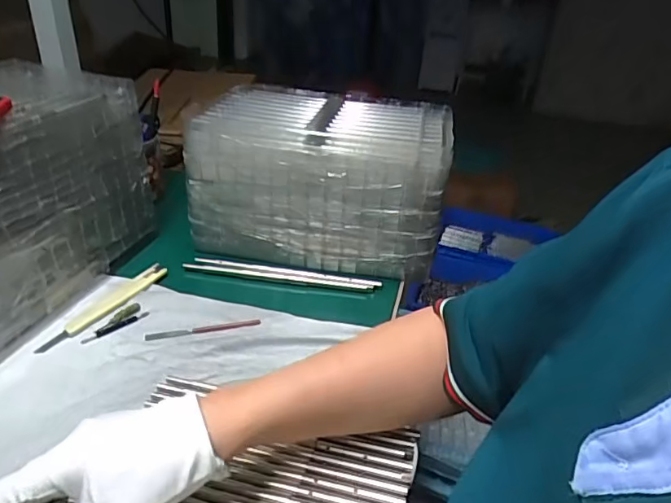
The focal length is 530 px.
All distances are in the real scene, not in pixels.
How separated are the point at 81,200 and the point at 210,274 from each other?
0.500 ft

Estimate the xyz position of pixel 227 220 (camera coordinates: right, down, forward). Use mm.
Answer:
(-119, -35, 584)

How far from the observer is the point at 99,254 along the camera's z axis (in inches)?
21.79

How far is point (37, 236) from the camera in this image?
0.466 meters

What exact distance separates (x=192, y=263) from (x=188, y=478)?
328 millimetres

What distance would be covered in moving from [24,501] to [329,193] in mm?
378

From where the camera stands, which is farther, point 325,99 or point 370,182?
point 325,99

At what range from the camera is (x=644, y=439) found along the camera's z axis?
0.569 ft

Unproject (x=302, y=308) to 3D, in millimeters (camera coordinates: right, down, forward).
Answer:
(-37, 64, 599)

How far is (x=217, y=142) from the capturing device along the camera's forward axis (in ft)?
1.776

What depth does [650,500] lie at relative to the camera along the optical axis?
0.548 ft

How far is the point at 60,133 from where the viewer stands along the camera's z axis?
46.6 cm

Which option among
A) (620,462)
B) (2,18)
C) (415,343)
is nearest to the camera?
(620,462)

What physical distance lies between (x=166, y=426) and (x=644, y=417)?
24.1cm

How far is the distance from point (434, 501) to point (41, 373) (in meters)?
0.583

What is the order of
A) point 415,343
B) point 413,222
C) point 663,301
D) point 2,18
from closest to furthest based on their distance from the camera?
point 663,301
point 415,343
point 413,222
point 2,18

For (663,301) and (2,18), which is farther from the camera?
(2,18)

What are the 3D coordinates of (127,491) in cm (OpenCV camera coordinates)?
(-10.8, 12.4, 27.3)

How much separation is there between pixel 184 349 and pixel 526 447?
32.4 centimetres

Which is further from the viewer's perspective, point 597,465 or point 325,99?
point 325,99

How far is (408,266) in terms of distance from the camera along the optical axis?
0.582 metres

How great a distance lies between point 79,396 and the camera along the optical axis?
43.2cm

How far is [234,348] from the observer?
1.586 ft
